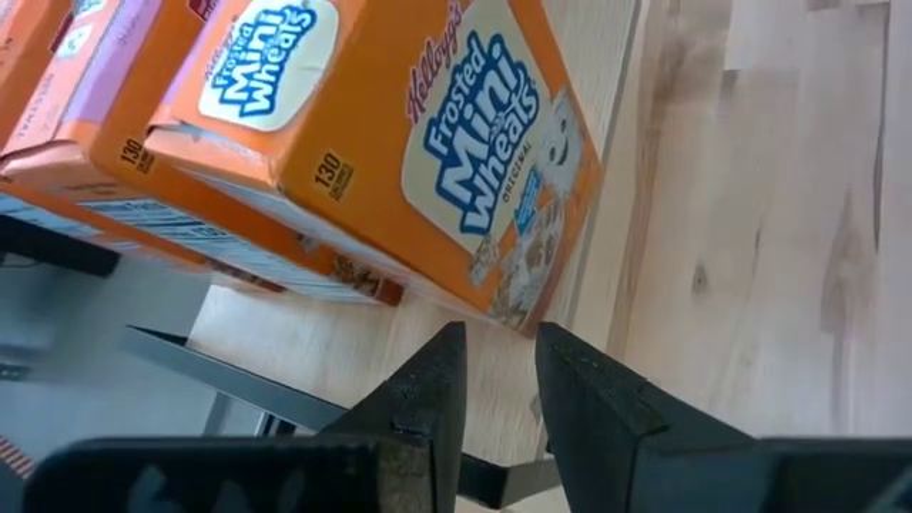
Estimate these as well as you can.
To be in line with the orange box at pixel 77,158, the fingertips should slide 0.090 m left.
